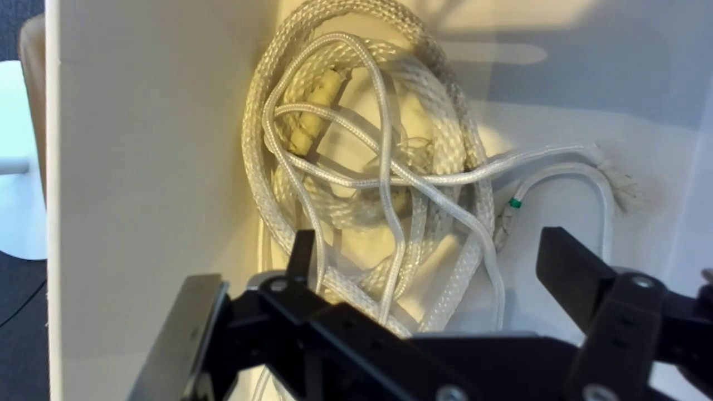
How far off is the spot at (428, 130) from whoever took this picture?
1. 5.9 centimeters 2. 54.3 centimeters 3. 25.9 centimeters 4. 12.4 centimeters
3.
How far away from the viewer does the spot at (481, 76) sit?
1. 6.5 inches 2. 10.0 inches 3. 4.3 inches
2.
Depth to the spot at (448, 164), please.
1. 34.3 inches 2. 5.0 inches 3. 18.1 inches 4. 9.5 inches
4.
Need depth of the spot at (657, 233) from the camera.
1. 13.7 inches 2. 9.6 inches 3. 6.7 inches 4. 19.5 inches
2.
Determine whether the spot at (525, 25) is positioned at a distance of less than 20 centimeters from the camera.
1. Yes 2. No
2.
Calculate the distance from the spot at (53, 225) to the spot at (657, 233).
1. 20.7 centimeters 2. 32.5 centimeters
2.
